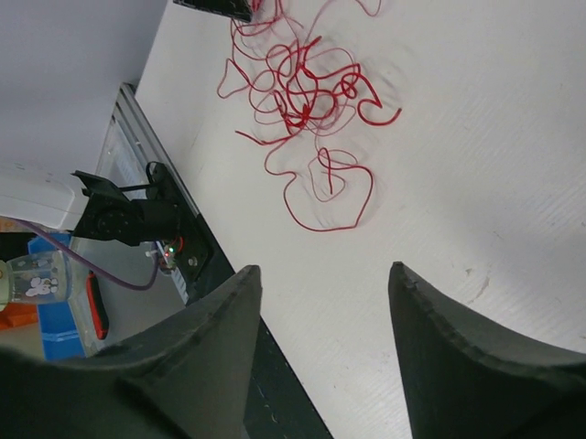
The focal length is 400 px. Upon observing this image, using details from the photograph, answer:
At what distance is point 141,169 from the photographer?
2.314ft

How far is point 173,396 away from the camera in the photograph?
0.218 ft

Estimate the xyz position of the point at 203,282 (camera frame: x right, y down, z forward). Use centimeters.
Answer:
(-12.5, 8.9, 57.4)

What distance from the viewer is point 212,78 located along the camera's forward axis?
547 mm

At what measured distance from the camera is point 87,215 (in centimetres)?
51.4

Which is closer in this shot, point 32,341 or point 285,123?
point 285,123

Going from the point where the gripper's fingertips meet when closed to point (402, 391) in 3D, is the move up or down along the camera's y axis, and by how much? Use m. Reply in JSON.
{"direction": "down", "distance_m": 0.136}

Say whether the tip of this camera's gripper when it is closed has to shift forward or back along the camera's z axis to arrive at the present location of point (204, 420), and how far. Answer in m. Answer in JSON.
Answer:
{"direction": "back", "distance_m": 0.067}

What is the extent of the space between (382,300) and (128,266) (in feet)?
1.65

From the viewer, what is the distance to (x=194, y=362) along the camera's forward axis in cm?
7.6

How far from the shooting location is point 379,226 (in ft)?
1.18

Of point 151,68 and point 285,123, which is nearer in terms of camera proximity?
point 285,123

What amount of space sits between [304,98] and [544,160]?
0.25 meters

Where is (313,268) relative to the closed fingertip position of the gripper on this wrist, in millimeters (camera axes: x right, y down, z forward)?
(10, 33, 271)

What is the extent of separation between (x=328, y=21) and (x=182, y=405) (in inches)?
16.00

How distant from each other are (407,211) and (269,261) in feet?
0.63

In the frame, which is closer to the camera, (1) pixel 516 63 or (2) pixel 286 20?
(1) pixel 516 63

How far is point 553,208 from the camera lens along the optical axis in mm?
257

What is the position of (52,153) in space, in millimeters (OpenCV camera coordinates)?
(-454, -126, 791)

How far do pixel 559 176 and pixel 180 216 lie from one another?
487 millimetres

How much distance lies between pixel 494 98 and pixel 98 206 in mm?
464

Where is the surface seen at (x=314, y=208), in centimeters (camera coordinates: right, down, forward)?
(2.4, -1.2, 41.8)

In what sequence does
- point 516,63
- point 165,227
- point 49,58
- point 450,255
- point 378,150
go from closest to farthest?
1. point 516,63
2. point 450,255
3. point 378,150
4. point 165,227
5. point 49,58

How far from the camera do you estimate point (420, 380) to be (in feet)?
0.32

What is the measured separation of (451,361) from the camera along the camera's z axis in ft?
0.24

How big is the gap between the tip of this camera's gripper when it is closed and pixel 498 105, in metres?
0.22

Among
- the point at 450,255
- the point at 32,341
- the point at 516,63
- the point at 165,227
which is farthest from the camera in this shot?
the point at 32,341
